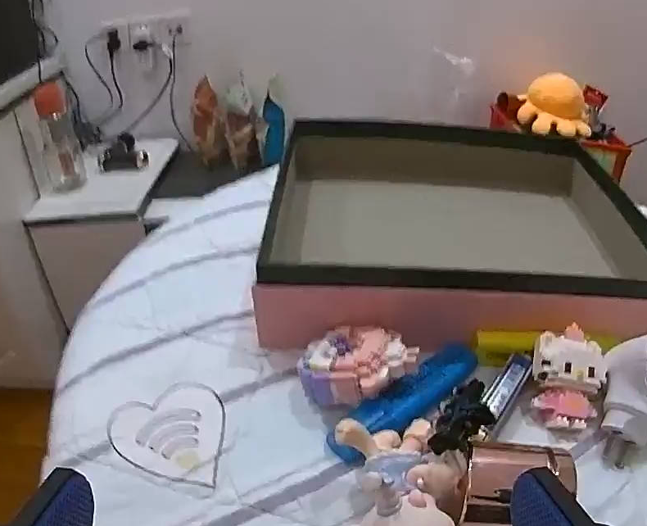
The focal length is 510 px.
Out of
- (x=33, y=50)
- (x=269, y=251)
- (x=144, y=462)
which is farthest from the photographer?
(x=33, y=50)

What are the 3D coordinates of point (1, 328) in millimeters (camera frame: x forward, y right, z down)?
(1027, -772, 136)

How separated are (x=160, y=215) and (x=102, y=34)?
21.91 inches

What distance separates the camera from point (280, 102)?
1.250m

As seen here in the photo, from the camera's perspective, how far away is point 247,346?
0.298 meters

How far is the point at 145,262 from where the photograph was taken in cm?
37.2

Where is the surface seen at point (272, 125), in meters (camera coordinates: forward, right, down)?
(1.167, -0.118, -0.328)

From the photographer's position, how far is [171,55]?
3.883ft

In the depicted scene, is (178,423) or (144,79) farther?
(144,79)

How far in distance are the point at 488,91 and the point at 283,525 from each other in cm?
126.9

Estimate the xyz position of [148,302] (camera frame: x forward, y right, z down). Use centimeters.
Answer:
(33.0, -11.9, 2.5)

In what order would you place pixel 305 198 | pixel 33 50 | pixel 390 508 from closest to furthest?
pixel 390 508, pixel 305 198, pixel 33 50

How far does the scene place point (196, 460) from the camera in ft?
0.754

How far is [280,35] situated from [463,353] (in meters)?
1.105

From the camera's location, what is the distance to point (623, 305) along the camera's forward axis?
271 millimetres

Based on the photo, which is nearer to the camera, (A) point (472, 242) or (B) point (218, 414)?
(B) point (218, 414)

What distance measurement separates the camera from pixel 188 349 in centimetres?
29.4

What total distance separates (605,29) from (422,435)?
1358 millimetres

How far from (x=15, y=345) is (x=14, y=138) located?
1.651 ft

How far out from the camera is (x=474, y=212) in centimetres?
43.0

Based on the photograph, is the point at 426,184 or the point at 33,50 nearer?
the point at 426,184

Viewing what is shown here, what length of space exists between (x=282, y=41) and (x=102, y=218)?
614mm

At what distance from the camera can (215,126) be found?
120.1cm
